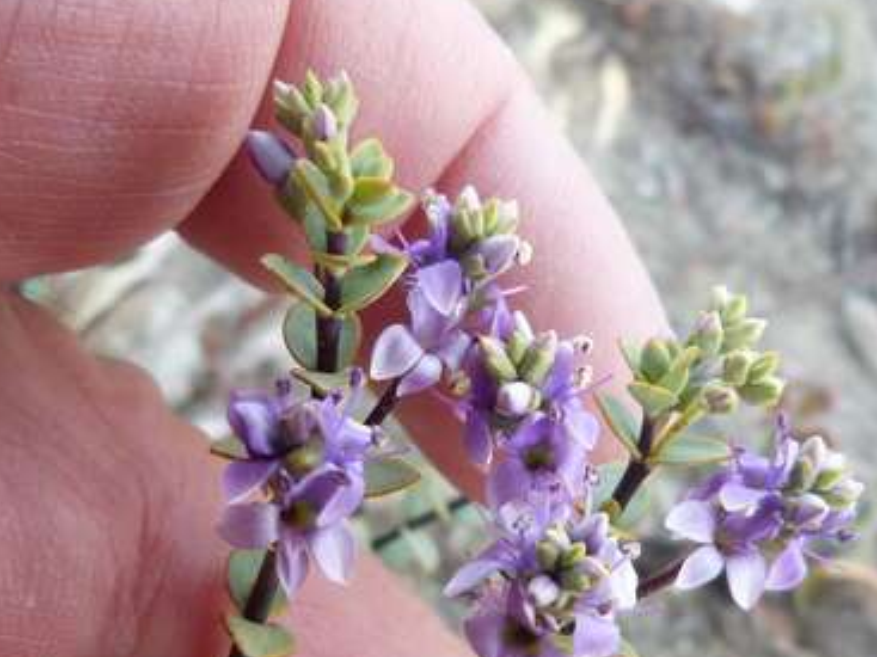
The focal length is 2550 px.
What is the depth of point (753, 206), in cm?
32.3
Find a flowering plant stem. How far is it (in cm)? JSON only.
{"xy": [268, 562], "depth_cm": 19.5}
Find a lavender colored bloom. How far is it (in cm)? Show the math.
Position in the image: (297, 481)
Endpoints: (290, 383), (295, 591)
Apparent size = sqrt((295 - 290)^2 + (591 - 383)^2) = 208 px
Real size ≈ 1.4 cm
Depth = focal length * real size / apparent size = 2550 * 1.4 / 208 = 17.2 cm
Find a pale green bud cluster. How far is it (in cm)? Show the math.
Position in the image: (335, 173)
Endpoints: (311, 72), (357, 263)
Apparent size = sqrt((357 - 311)^2 + (263 - 72)^2) = 196 px
Real size ≈ 1.4 cm
Depth = focal length * real size / apparent size = 2550 * 1.4 / 196 = 18.2 cm
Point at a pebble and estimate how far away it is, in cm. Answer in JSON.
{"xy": [868, 333], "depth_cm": 31.2}
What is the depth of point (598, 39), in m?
0.333
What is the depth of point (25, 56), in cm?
19.4
